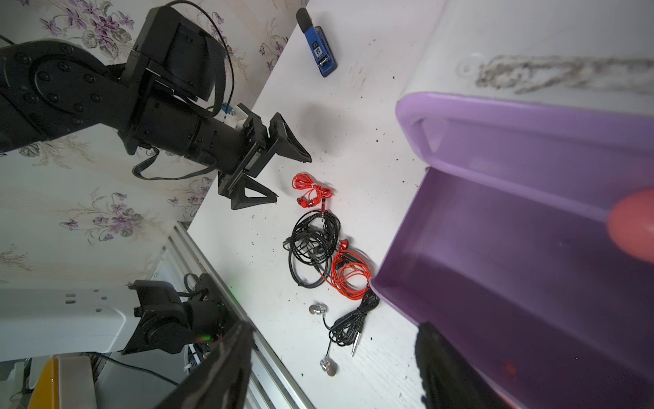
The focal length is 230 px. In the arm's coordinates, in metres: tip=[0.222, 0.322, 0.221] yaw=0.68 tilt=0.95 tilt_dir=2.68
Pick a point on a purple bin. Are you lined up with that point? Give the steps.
Purple bin: pixel (505, 264)
Spot straight below the gripper: (423, 313)
Offset right in the picture ~ 0.079 m
Offset up in the picture ~ 0.036 m
Picture right, in the arm's axes = (cos(yaw), sin(yaw)) = (cos(0.68), sin(0.68)) = (0.778, 0.629)
Picture up, in the arm's axes = (-sin(yaw), cos(yaw)) = (-0.629, 0.778)
Move = offset right * picture right + offset up * picture up = 0.079 * (0.778, 0.629) + 0.036 * (-0.629, 0.778) = (0.039, 0.078) m
Goal = tip + move = (0.222, 0.322) + (0.039, 0.078) = (0.261, 0.400) m
Distance to move = sqrt(0.039**2 + 0.078**2) = 0.087 m
Lined up (within 0.02 m)? 0.087 >= 0.02, so no
